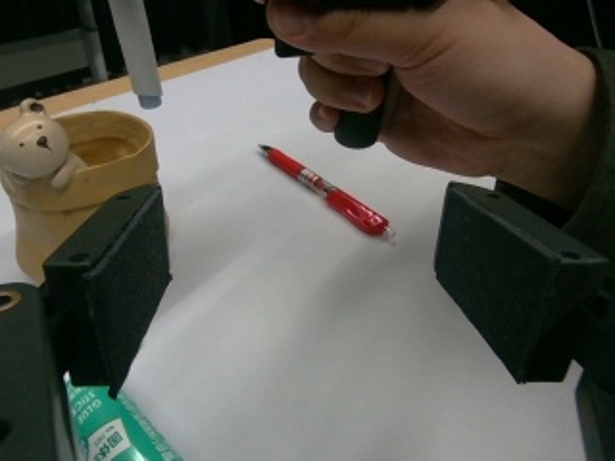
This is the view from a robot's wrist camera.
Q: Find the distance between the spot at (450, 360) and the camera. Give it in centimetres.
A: 21.5 centimetres.
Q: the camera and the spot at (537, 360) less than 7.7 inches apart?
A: Yes.
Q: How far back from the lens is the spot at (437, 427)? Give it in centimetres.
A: 18.5 centimetres.
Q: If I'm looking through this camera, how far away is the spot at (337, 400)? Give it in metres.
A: 0.191 metres.
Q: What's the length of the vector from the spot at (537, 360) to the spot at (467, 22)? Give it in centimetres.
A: 12.6 centimetres.
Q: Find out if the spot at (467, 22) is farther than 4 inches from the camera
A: Yes.
